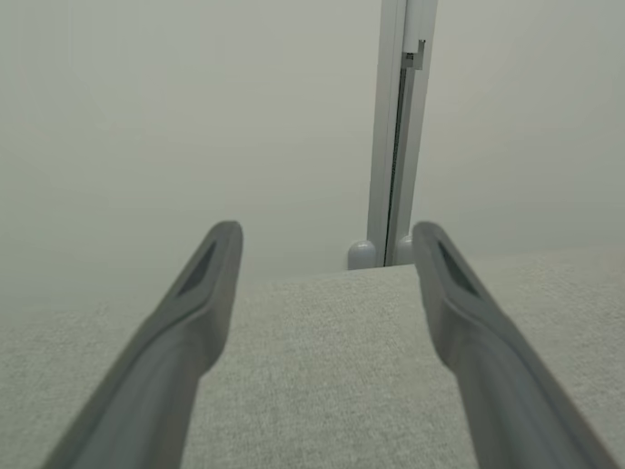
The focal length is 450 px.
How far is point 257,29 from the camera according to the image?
0.470 meters

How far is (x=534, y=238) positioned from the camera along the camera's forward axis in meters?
0.666

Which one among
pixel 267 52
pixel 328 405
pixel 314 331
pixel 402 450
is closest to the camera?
pixel 402 450

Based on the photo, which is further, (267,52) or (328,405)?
(267,52)

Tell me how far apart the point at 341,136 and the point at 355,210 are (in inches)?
4.04

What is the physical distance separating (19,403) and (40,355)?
0.117 ft

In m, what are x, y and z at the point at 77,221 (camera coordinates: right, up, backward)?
(-0.269, 0.016, -0.527)

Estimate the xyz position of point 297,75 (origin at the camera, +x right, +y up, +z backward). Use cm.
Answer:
(-1.7, 18.1, -49.8)

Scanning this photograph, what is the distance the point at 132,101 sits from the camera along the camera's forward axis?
1.576ft

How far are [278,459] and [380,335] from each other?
8.9 centimetres

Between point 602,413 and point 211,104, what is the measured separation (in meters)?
0.449

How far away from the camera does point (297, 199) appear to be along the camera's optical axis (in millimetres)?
564

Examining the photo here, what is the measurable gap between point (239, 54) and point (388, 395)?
0.403 m

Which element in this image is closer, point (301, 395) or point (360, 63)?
point (301, 395)

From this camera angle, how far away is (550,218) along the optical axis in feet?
2.149

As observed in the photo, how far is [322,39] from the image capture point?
0.486 meters

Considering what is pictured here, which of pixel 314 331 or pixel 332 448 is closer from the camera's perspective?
pixel 332 448

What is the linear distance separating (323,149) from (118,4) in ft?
0.866

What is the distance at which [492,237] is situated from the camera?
652 millimetres

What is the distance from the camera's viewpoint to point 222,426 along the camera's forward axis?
0.617 ft

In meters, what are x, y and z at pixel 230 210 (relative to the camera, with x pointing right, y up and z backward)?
(-0.099, 0.031, -0.552)

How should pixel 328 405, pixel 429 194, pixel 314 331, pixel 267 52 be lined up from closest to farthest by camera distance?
1. pixel 328 405
2. pixel 314 331
3. pixel 267 52
4. pixel 429 194

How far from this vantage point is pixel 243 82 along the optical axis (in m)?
0.492
